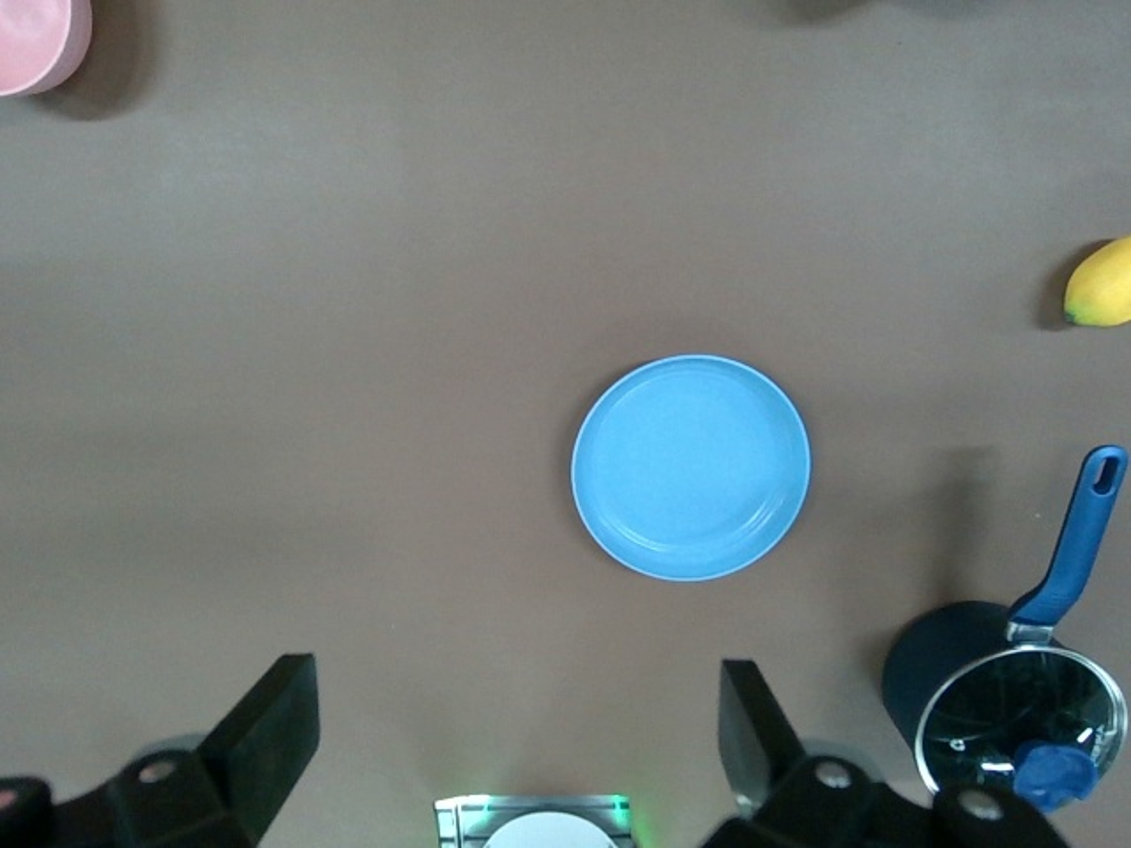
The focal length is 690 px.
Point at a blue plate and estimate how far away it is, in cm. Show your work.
Pixel: (693, 449)
Opposite edges: (573, 468), (808, 468)
Size in pixels = 808 − 573 = 235 px
Physical size ≈ 19.9 cm
Depth = focal length × physical size / size in pixels = 690 × 19.9 / 235 = 58.4 cm
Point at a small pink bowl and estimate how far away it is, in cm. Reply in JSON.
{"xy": [45, 34], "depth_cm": 50.8}
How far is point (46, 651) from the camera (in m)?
0.646
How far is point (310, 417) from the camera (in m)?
0.585
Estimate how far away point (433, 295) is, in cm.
55.8
